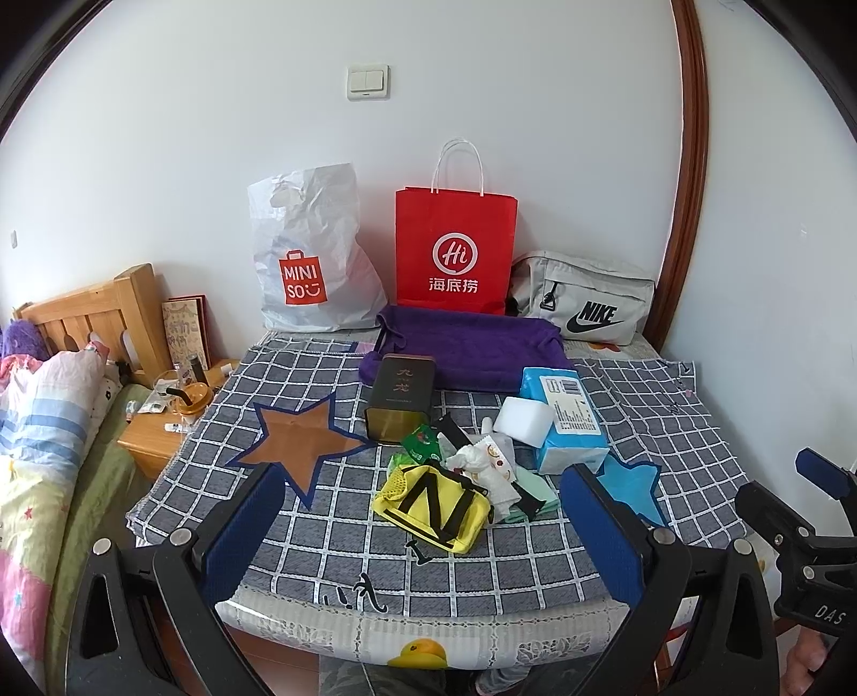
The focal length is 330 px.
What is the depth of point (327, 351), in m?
0.582
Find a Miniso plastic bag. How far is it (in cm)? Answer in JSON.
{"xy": [320, 281], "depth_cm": 54.2}
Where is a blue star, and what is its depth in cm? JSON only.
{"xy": [632, 484], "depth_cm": 35.5}
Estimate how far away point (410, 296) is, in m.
0.658
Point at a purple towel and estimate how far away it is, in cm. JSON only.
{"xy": [477, 351], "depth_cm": 60.1}
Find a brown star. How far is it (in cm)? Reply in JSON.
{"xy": [299, 440], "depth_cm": 40.7}
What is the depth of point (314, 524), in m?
0.313
